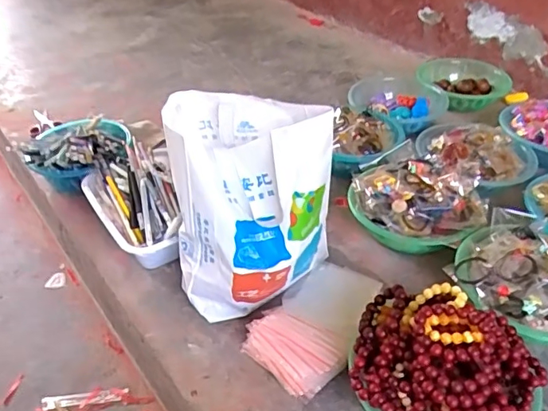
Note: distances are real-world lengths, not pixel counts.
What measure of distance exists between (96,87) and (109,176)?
75.8 cm

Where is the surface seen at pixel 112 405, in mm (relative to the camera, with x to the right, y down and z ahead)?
(-295, 366, 939)

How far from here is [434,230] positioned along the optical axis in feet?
2.942

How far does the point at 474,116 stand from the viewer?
4.600 ft

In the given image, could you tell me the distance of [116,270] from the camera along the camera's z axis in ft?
3.115

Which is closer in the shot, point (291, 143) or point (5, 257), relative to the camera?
point (291, 143)

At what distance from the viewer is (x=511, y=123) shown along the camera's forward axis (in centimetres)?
116.2

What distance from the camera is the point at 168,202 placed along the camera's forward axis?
0.957 metres

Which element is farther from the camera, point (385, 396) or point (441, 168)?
point (441, 168)

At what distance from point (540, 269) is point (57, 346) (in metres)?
0.920

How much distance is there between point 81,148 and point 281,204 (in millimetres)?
568

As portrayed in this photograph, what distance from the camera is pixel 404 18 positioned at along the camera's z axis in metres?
1.643

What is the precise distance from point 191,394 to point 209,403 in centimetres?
3.2

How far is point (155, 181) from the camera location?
0.968 m

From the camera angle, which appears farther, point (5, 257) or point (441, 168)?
point (5, 257)

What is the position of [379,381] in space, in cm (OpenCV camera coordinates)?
(13.3, 22.1, 64.6)

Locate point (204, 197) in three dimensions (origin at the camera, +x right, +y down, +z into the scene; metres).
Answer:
(-0.099, -0.011, 0.732)

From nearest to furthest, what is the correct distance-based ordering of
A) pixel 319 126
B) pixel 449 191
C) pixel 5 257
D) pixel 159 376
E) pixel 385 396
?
pixel 385 396 < pixel 319 126 < pixel 159 376 < pixel 449 191 < pixel 5 257

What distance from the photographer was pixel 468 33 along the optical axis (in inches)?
57.93

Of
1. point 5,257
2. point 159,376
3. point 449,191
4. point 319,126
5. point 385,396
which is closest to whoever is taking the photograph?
point 385,396

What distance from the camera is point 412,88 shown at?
137.1 cm

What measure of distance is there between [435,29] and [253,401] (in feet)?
4.116

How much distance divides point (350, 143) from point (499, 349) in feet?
1.875
